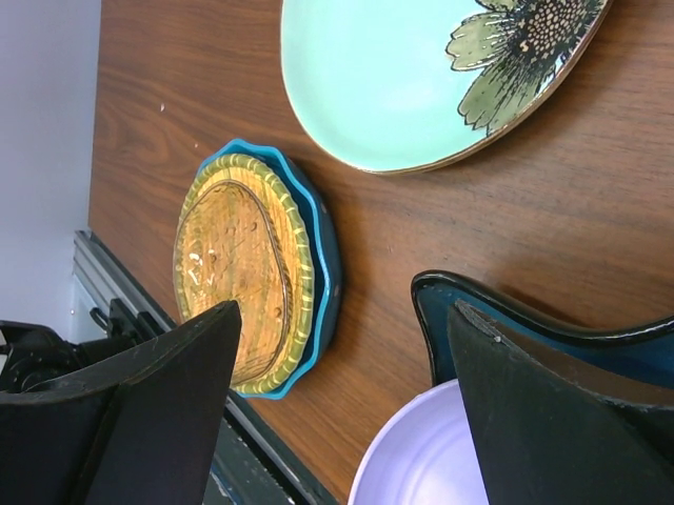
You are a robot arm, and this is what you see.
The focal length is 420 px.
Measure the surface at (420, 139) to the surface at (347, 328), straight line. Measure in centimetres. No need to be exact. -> 13 centimetres
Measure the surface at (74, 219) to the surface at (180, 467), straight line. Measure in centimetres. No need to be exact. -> 70 centimetres
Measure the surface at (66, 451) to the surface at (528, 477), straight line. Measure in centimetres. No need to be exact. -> 8 centimetres
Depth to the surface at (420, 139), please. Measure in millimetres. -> 211 millimetres
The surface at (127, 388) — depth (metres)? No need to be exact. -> 0.07 metres
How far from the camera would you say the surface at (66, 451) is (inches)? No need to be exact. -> 2 inches
